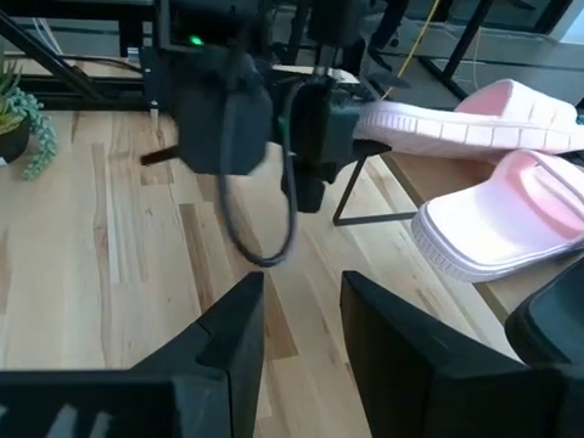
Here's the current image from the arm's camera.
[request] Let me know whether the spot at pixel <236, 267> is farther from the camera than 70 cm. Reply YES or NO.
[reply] NO.
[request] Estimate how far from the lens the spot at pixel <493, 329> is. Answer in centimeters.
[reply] 49.0 cm.
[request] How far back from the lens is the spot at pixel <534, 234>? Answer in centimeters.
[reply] 34.8 cm.
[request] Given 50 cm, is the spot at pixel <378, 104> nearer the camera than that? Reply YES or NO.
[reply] YES.
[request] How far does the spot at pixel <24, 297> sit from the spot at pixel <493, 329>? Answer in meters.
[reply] 0.524 m.
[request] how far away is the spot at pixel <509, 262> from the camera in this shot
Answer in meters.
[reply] 0.312 m.
